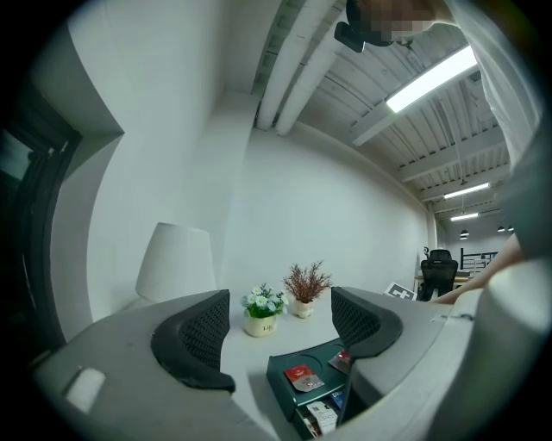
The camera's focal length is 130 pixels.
1. What's the distance to the point at 261,110 from the camera position?
1.063 m
2. What is the Euclidean distance between the point at 257,267 and the point at 222,129?
1.225 m
3. Depth of the point at 222,129 from the viewer?
0.917 m
4. Tell me how far into the scene the point at 257,267 sits, measured from the camera.
1.082 m
5. Range to the point at 232,263?
1.020 m
